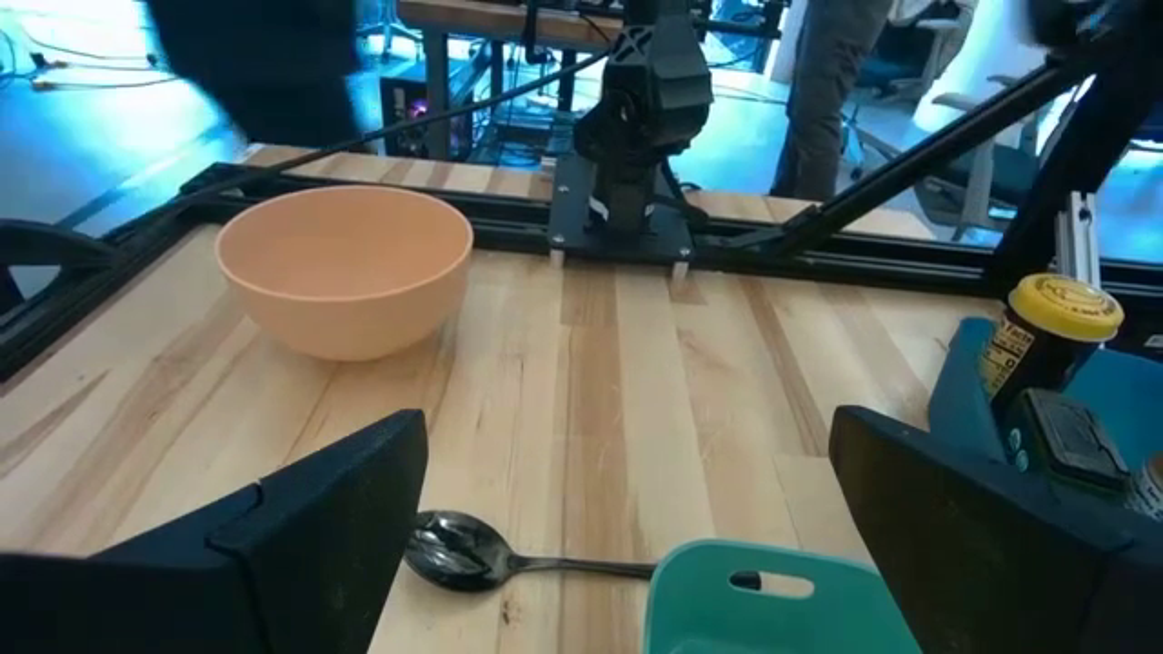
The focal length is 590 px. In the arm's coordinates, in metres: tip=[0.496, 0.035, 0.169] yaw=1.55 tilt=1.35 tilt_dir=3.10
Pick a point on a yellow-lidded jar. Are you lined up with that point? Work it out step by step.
Yellow-lidded jar: pixel (1045, 327)
Where the gripper would land if it went straight down: below the image
Error right in the image ≈ 0.244 m
Error up in the image ≈ 0.183 m
Image right, in the arm's axes = (cos(yaw), sin(yaw)) = (cos(1.55), sin(1.55)) = (0.021, 1.000)
Image up, in the arm's axes = (-sin(yaw), cos(yaw)) = (-1.000, 0.021)
Move = error right × image right + error up × image up = 0.244 × (0.021, 1.000) + 0.183 × (-1.000, 0.021) = (-0.178, 0.248) m
Goal = tip + move = (0.496, 0.035) + (-0.178, 0.248) = (0.318, 0.283) m
Distance to move = √((-0.178)² + 0.248²) = 0.305 m
Lined up (within 0.02 m)? 0.305 ≥ 0.02, so no
